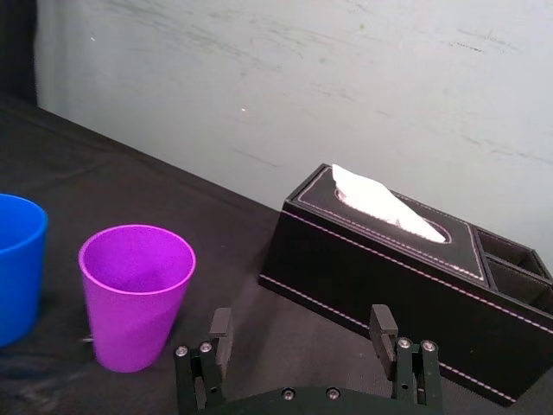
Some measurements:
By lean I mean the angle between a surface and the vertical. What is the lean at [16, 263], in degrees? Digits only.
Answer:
6
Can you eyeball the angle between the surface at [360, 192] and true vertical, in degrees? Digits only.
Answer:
57
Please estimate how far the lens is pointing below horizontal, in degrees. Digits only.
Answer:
28
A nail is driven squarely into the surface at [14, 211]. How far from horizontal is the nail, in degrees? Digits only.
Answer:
6
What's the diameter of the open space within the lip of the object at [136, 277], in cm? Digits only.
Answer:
6
